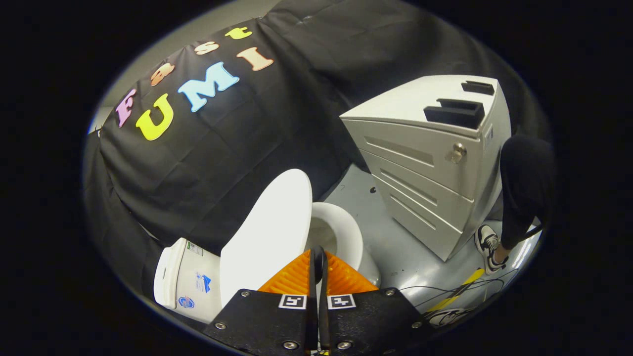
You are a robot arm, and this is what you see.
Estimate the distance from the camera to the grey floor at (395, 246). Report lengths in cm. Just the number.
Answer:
53.5
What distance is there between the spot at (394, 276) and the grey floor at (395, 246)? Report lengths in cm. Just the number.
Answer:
13.8
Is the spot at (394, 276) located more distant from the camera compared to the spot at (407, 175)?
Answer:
yes
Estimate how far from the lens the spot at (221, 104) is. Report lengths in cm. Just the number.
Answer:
74.8
